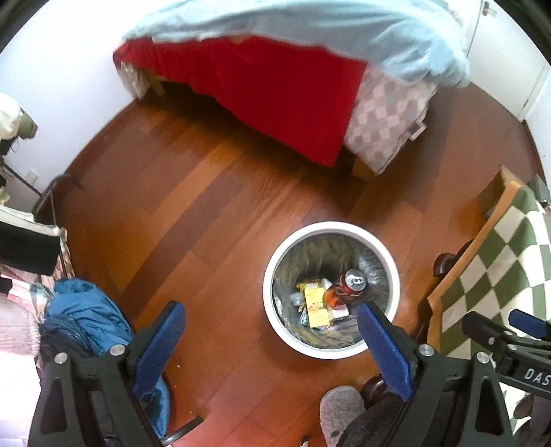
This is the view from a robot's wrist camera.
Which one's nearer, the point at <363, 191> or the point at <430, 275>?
The point at <430, 275> is closer.
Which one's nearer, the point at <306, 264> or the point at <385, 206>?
The point at <306, 264> is closer.
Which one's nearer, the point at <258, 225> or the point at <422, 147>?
The point at <258, 225> is closer.
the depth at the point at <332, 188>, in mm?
Depth: 751 millimeters.
